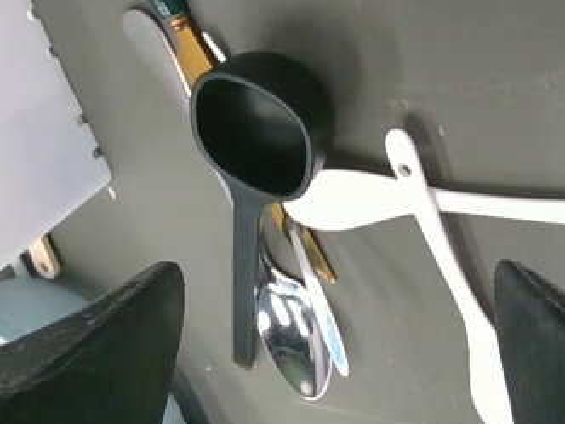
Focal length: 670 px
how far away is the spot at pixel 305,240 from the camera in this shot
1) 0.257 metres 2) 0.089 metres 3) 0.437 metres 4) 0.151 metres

1

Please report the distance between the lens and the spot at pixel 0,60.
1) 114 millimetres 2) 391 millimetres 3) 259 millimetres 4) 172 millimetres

3

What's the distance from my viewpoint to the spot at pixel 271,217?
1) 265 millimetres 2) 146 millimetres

1

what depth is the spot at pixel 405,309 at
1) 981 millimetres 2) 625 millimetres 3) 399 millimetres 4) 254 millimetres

4

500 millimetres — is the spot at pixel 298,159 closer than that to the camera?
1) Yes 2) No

1

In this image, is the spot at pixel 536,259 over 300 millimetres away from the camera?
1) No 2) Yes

1

